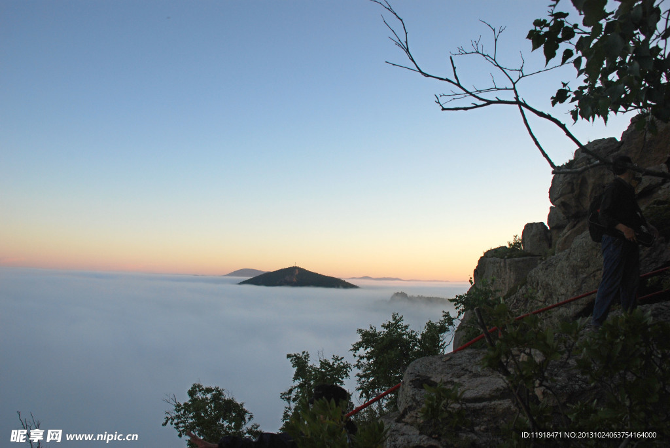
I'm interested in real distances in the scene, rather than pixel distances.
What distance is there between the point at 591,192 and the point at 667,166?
5.46 meters

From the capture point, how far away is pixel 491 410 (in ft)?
13.6

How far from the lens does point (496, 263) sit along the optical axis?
16.4m

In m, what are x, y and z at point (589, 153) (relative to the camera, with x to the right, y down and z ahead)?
(1.42, -0.39, 2.02)

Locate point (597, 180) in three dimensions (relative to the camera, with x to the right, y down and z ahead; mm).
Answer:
(10329, -1715, 14273)

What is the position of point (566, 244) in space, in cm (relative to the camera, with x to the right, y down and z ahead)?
(888, 79, 1391)

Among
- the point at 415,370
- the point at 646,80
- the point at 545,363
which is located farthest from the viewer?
the point at 415,370

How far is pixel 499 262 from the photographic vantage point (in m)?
16.2

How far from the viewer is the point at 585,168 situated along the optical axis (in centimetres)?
218

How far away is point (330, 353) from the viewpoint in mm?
17328

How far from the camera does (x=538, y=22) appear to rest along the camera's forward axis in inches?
95.0

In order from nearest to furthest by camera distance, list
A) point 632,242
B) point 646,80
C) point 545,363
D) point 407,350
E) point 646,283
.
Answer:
1. point 545,363
2. point 646,80
3. point 632,242
4. point 646,283
5. point 407,350

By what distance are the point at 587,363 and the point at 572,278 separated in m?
6.56

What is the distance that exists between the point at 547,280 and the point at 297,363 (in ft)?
40.5

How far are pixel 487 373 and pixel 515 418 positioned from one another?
3524 mm

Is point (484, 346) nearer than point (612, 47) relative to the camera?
No

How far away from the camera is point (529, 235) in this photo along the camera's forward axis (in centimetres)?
1698

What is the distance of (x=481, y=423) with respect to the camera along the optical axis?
4.00m

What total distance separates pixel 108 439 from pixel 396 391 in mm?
8353

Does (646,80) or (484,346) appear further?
(484,346)

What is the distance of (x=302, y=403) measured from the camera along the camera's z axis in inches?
92.5

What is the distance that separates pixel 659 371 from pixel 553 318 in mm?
5494
